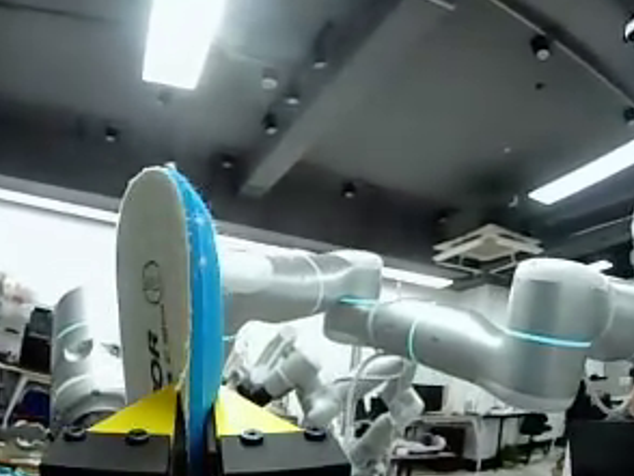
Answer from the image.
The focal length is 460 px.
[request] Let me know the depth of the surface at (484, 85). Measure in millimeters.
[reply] 3419 mm.
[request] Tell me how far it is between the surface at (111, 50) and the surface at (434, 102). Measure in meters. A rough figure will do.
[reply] 2.71 m.
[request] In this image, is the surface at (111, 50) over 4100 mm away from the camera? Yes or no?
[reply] No.
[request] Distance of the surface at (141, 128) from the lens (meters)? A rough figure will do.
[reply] 4.23 m.
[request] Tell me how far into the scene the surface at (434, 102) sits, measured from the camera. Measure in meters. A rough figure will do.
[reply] 3.72 m.
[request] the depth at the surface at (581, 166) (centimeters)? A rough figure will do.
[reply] 294 cm.
